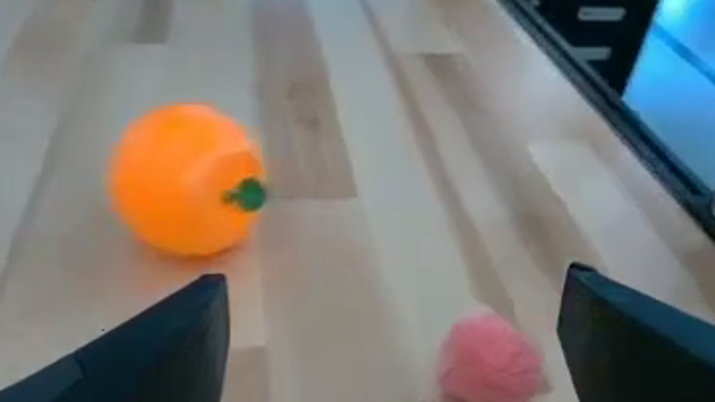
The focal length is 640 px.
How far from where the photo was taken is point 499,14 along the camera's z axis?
1.533 feet

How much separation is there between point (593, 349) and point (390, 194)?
19.1cm

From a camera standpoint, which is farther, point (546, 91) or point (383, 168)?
point (546, 91)

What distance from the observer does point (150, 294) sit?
0.224 metres

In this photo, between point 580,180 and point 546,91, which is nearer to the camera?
point 580,180

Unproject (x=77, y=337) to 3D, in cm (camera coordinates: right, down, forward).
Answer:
(-9.2, 4.5, 20.6)

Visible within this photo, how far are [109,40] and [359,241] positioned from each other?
0.224 meters

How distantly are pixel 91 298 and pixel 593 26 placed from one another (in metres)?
0.598

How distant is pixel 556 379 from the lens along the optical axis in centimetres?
21.3

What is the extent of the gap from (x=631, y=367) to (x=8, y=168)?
26.7cm

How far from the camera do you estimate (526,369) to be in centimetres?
18.8

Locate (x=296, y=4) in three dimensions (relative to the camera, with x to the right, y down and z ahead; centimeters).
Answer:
(-4.4, -13.9, 44.9)

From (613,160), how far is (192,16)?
276 mm

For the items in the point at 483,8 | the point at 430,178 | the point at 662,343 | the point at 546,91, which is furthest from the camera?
the point at 483,8

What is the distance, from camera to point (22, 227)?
24.4cm

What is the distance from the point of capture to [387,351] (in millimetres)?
215

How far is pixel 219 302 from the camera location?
0.321 ft

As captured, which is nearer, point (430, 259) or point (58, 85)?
point (430, 259)

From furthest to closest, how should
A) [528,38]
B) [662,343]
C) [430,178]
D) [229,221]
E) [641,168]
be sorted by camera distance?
[528,38]
[641,168]
[430,178]
[229,221]
[662,343]

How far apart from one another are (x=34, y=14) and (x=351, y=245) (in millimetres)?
287

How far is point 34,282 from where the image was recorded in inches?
8.76

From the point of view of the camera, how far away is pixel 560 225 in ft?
0.908

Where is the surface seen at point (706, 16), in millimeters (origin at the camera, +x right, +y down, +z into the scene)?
(1478, -784, 2740)
